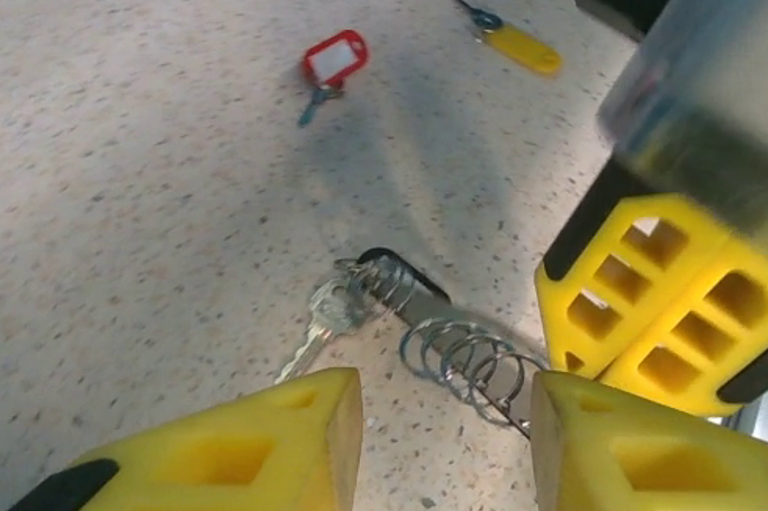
Question: If a robot sorting these two by position mixed up its rule and ordered them right-to-left instead of left-to-right, which comes first, the silver key @ (321, 321) or the yellow key @ (513, 44)?
Answer: The yellow key

Question: Printed on a clear overhead transparency and flipped over, which side of the silver key @ (321, 321) would the yellow key @ (513, 44) show up on, left or right?
Answer: Left

